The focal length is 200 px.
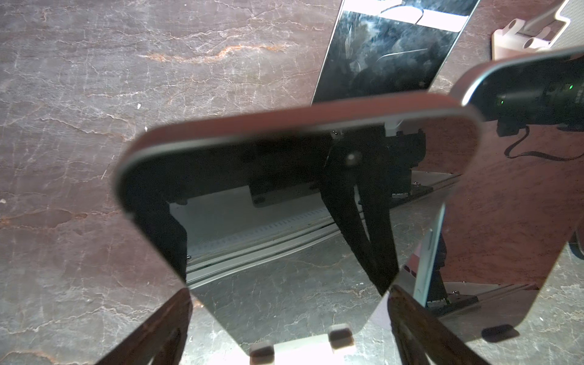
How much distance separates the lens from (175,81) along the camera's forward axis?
0.784 feet

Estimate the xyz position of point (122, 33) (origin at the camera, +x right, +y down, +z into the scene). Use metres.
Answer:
(-0.207, -0.170, 0.254)

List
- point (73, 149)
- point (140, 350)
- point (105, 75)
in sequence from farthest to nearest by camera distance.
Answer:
point (105, 75) > point (73, 149) > point (140, 350)

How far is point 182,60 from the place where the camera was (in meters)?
0.248

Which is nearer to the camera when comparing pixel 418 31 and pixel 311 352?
pixel 418 31

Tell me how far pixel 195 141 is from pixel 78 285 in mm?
241

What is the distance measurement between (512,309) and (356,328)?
88 mm

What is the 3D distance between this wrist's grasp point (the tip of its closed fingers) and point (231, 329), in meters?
0.026

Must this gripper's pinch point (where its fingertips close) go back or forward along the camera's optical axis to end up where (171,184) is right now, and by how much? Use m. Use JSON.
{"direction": "back", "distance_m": 0.059}

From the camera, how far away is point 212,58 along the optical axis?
251 mm

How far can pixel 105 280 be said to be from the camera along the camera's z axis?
180 millimetres

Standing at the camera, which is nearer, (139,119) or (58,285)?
(58,285)

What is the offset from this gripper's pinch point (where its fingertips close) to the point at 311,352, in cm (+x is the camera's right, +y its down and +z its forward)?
(1.9, 8.3, 7.7)

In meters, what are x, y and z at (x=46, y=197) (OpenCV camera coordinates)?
(-0.233, 0.015, 0.196)

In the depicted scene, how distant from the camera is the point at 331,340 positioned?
0.132m

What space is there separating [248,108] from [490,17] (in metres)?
0.379

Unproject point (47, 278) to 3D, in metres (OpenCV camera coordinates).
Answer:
(-0.210, 0.079, 0.178)

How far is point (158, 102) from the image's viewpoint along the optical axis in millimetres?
230

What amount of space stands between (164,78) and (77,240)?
0.178 m

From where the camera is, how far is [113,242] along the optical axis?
0.189 metres

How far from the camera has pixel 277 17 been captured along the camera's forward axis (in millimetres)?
276

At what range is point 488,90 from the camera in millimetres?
63

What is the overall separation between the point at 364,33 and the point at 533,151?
10.0 cm

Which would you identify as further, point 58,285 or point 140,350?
point 58,285

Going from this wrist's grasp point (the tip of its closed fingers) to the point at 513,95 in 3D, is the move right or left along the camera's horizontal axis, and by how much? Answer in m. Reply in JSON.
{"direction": "right", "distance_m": 0.071}

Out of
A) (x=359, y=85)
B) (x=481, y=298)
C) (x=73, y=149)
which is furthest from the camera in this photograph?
(x=73, y=149)

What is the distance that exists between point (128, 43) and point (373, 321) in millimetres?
392
